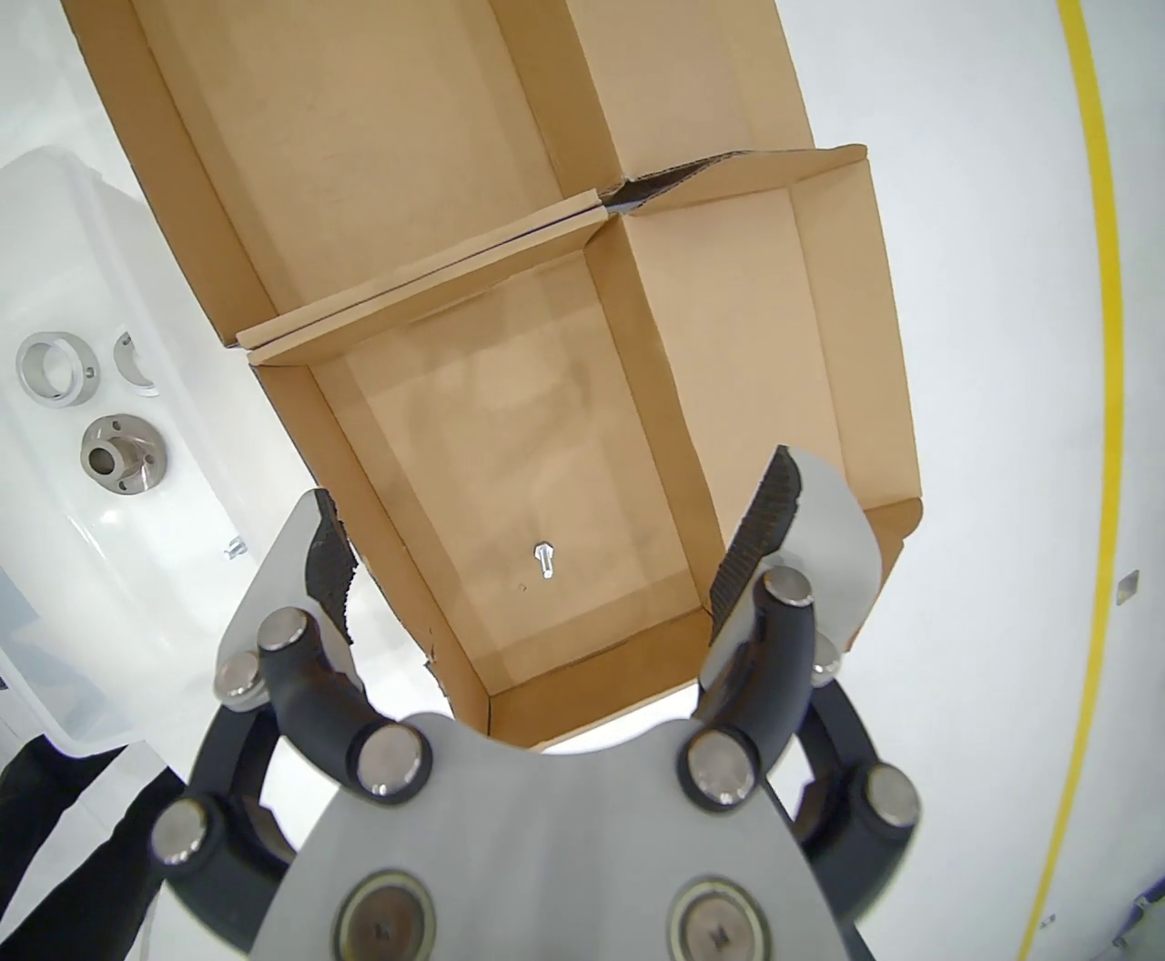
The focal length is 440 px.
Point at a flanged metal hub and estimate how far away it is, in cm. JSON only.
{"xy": [116, 450], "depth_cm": 27.1}
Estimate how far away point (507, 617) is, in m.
0.360
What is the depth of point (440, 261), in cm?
22.9
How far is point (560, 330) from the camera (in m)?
0.307
